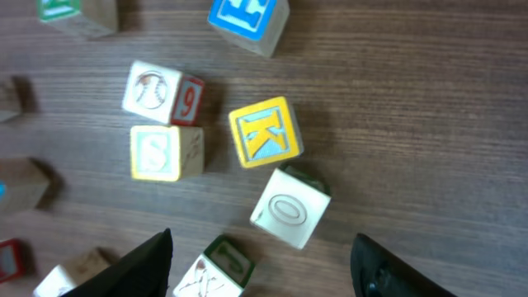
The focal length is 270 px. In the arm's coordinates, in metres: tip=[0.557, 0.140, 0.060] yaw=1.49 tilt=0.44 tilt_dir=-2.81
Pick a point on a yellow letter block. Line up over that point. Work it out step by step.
Yellow letter block: pixel (265, 127)
Going straight down, the gripper lands at: (276, 215)
Error right in the picture ≈ -0.006 m
Error up in the picture ≈ 0.044 m
Picture right, in the arm's axes = (cos(yaw), sin(yaw)) = (cos(1.49), sin(1.49)) = (0.081, 0.997)
Picture up, in the arm's axes = (-sin(yaw), cos(yaw)) = (-0.997, 0.081)
Move = error right * picture right + error up * picture up = -0.006 * (0.081, 0.997) + 0.044 * (-0.997, 0.081) = (-0.044, -0.002) m
Target = tip + move = (0.557, 0.140) + (-0.044, -0.002) = (0.513, 0.138) m
Distance to move = sqrt((-0.044)^2 + (-0.002)^2) = 0.044 m
Lined up already (within 0.02 m)? 0.044 >= 0.02, so no
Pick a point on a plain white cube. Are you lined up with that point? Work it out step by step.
Plain white cube: pixel (292, 205)
Going straight down, the gripper lands at: (276, 215)
Error right in the picture ≈ 0.007 m
Error up in the picture ≈ 0.007 m
Picture right, in the arm's axes = (cos(yaw), sin(yaw)) = (cos(1.49), sin(1.49)) = (0.081, 0.997)
Picture up, in the arm's axes = (-sin(yaw), cos(yaw)) = (-0.997, 0.081)
Move = error right * picture right + error up * picture up = 0.007 * (0.081, 0.997) + 0.007 * (-0.997, 0.081) = (-0.006, 0.008) m
Target = tip + move = (0.557, 0.140) + (-0.006, 0.008) = (0.551, 0.148) m
Distance to move = sqrt((-0.006)^2 + 0.008^2) = 0.010 m
Lined up (within 0.02 m)? 0.010 < 0.02, so yes
